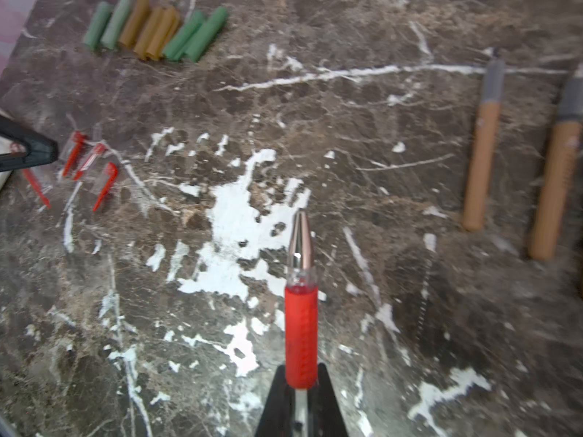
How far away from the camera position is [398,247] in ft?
0.565

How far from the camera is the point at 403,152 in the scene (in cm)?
18.2

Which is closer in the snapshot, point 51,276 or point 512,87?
point 512,87

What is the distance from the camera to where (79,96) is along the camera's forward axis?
319mm

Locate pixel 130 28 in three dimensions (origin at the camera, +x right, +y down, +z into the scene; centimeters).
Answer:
(-18.6, -20.5, 28.7)

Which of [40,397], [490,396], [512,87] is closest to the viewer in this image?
[490,396]

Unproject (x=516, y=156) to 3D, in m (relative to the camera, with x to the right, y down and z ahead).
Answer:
(0.150, -0.039, 0.159)

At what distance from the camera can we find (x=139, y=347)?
22.4 cm

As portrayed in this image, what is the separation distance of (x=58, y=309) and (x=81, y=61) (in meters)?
0.294

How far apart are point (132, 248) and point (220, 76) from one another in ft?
0.604

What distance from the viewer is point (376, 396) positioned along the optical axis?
0.161 m

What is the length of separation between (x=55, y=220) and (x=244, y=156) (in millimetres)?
244

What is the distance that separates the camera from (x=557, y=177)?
142 millimetres

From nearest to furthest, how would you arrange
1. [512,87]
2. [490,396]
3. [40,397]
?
[490,396] < [512,87] < [40,397]

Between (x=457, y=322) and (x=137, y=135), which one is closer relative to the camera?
(x=457, y=322)

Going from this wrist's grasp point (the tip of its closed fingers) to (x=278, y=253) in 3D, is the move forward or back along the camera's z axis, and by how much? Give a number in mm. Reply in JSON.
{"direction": "forward", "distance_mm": 105}

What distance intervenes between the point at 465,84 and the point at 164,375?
322 mm

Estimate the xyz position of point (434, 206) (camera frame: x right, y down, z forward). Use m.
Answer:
(0.100, -0.008, 0.170)

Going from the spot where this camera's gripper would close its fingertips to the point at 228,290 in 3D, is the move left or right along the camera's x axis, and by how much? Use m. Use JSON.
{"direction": "left", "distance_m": 0.060}

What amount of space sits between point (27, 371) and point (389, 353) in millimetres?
360

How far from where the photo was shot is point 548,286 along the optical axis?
0.143m

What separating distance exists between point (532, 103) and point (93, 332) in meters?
0.406

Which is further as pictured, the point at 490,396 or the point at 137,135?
the point at 137,135

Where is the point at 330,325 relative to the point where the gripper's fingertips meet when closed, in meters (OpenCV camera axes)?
(0.021, 0.021, 0.083)

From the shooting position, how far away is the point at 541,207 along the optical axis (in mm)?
145

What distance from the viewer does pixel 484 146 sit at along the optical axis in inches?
6.21

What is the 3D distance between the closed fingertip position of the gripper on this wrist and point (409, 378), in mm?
104
